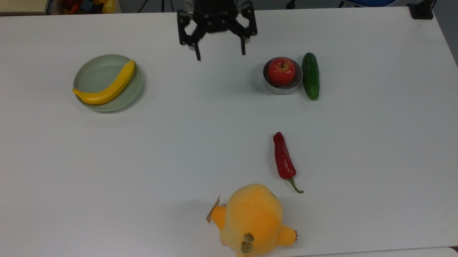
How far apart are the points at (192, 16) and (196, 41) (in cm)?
5.0
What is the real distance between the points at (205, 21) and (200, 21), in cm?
1.0
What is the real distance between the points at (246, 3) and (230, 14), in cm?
3.9
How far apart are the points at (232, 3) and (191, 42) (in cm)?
11.3
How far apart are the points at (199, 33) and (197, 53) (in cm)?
5.1
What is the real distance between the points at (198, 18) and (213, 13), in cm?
4.4
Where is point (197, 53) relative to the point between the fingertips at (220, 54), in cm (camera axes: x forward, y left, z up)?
-2.1, 4.6, -0.3
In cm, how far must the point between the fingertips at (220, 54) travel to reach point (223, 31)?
6.1
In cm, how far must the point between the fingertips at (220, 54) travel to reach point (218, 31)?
6.3
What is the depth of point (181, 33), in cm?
60.1
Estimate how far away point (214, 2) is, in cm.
53.3
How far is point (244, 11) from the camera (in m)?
0.587
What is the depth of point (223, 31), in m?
0.611
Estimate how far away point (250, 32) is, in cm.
61.5
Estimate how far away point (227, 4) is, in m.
0.545
